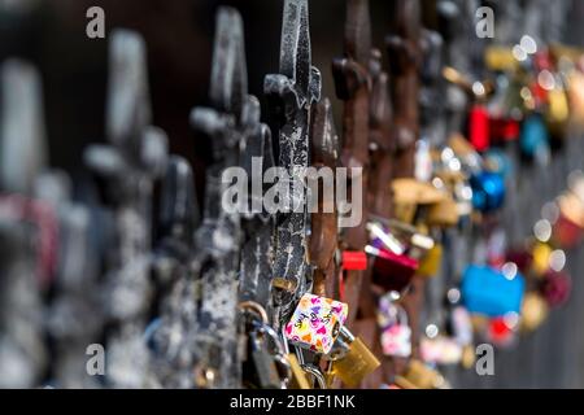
I'm trying to tell which is farther from the camera, the brass padlock located at (352, 359) or the blue padlock located at (492, 291).
the blue padlock
Am I right that the blue padlock located at (492, 291) is wider than 0.028 m?
yes
For a 0.02 m opening, is the brass padlock located at (352, 359) narrow enough?
no
